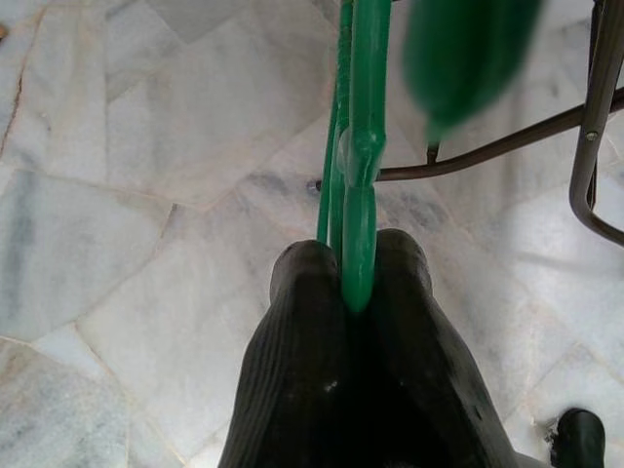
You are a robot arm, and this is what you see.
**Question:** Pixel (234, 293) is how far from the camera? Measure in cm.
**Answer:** Approximately 68.1 centimeters

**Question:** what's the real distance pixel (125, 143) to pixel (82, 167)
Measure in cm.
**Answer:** Approximately 9.2 centimeters

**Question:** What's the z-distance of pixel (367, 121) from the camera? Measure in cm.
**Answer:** Approximately 6.3 centimeters

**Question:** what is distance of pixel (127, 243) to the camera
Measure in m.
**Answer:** Approximately 0.713 meters

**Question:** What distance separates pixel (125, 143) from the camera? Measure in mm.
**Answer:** Approximately 767 millimeters

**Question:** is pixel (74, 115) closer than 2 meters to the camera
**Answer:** Yes

